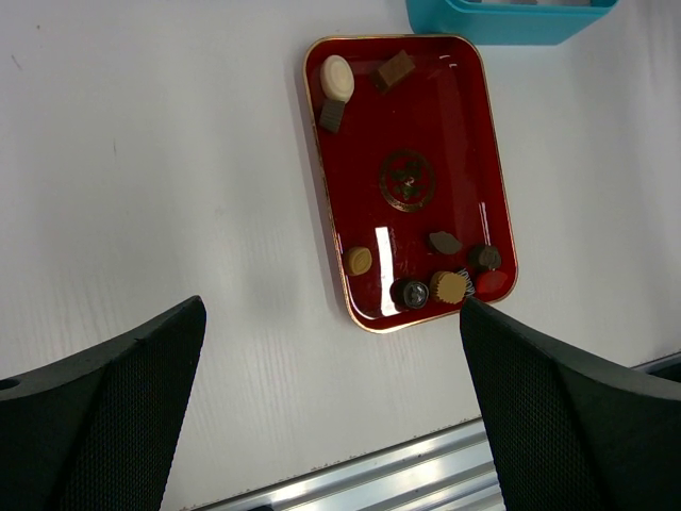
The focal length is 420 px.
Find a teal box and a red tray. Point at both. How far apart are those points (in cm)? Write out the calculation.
Teal box: at (485, 23), depth ≈ 35.3 cm
Red tray: at (431, 125), depth ≈ 37.3 cm
Difference in the image plane ≈ 9.1 cm
Depth difference = 37.3 - 35.3 = 2.0 cm
Straight-line distance = sqrt(difference in the image plane^2 + depth difference^2) = sqrt(9.1^2 + 2.0^2) = 9.3 cm
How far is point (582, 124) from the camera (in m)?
0.430
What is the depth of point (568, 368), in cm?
8.4
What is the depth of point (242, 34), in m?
0.325
